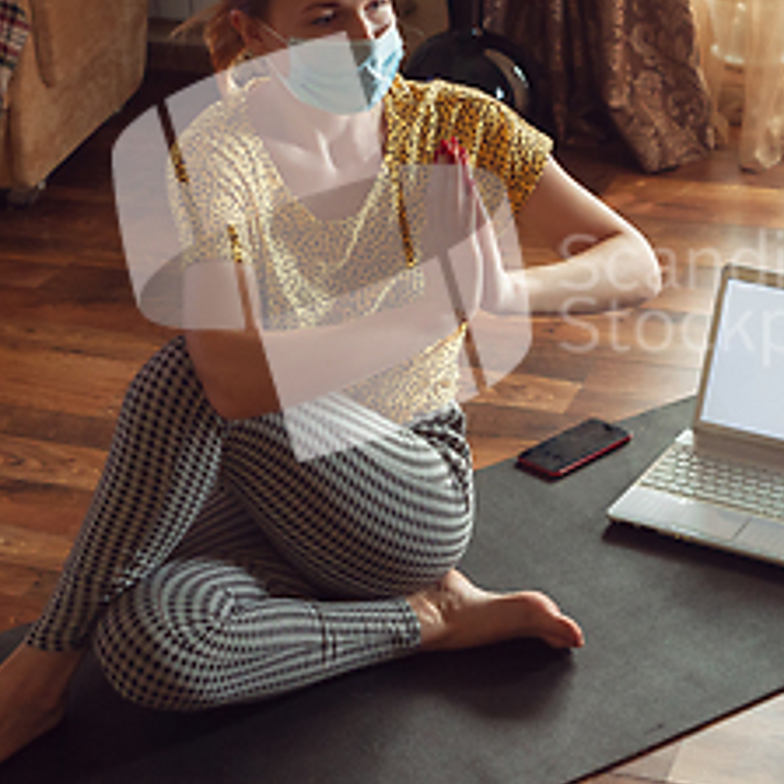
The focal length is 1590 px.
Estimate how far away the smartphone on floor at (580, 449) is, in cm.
216.8
